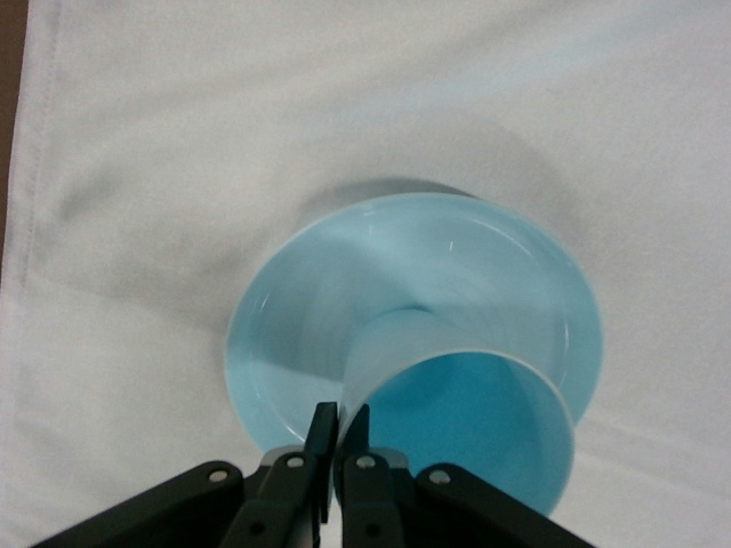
Q: Is the spot at pixel (90, 522) farther from the camera than the spot at pixel (396, 121)?
A. Yes
B. No
A: B
Q: Is the spot at pixel (289, 312) less than 100 millimetres away from where the picture was taken?
A. No
B. Yes
A: A
Q: From where this photo was taken, how far away is the spot at pixel (11, 330)?
A. 223 millimetres
B. 130 millimetres
A: A
Q: distance the spot at pixel (396, 121) and the spot at pixel (90, 522)
A. 169 millimetres
B. 260 millimetres
C. 109 millimetres
D. 401 millimetres
A: A
Q: How far would I have to move to get from the spot at pixel (434, 67) to the spot at pixel (689, 365) in a straight line?
A. 437 millimetres
B. 895 millimetres
C. 213 millimetres
A: C
Q: Where along the depth axis is the spot at pixel (339, 413), counting from the camera?
A. 161 millimetres
B. 114 millimetres
C. 80 millimetres
A: A
Q: Can you tell how far the spot at pixel (434, 67) is from the camera?
A. 181 millimetres
B. 94 millimetres
A: A
